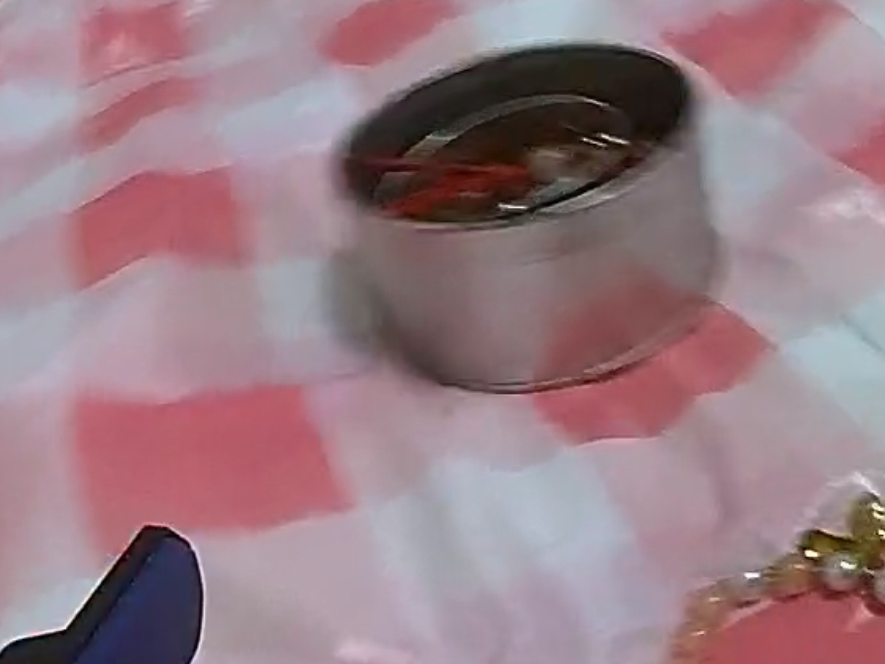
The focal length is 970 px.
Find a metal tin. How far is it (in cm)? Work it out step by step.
Location: (562, 290)
Opposite edges: (354, 252), (705, 188)
Size in the image = sqrt((705 - 354)^2 + (252 - 188)^2) = 357 px
True size ≈ 8.7 cm
Depth = focal length * true size / size in the image = 970 * 8.7 / 357 = 23.6 cm
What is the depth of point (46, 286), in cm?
25.1
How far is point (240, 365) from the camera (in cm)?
23.4
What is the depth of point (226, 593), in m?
0.171
